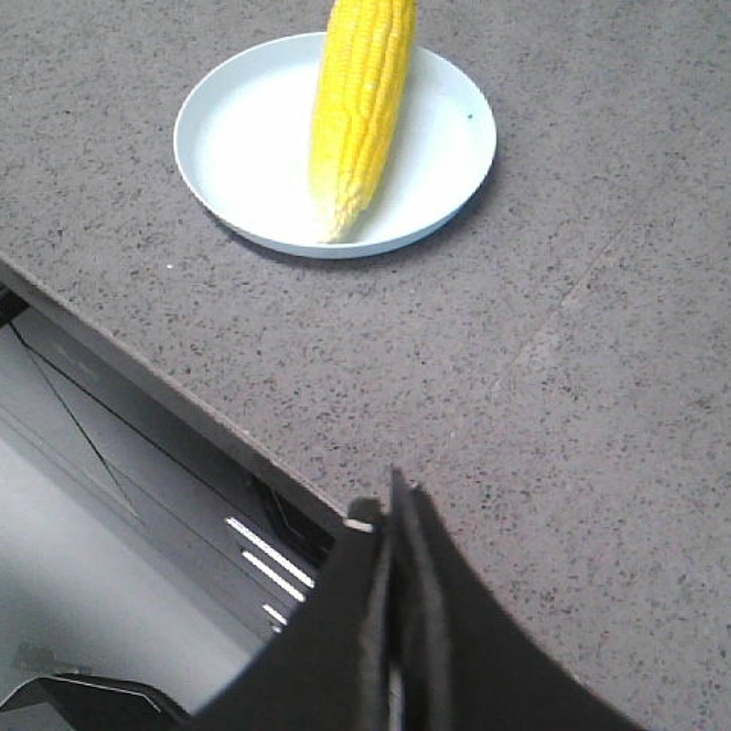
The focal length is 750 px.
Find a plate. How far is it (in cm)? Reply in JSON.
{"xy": [244, 118], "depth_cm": 46.8}
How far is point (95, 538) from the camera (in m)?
1.177
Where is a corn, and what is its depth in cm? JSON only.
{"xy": [370, 31], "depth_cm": 43.3}
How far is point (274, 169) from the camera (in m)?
0.443
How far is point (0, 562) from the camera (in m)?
1.153
